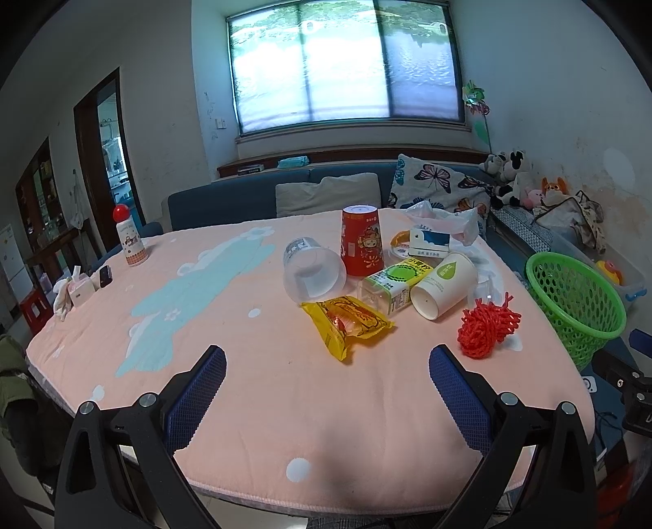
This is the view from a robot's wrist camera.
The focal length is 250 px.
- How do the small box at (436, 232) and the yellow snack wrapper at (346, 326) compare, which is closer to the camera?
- The closer one is the yellow snack wrapper.
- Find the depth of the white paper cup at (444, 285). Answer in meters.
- I'd estimate 0.296 m.
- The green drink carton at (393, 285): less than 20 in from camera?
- yep
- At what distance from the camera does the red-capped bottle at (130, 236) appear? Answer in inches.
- The camera is 22.3 in from the red-capped bottle at (130, 236).
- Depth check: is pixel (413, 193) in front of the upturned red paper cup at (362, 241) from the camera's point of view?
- nope
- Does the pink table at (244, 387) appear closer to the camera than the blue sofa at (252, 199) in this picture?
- yep
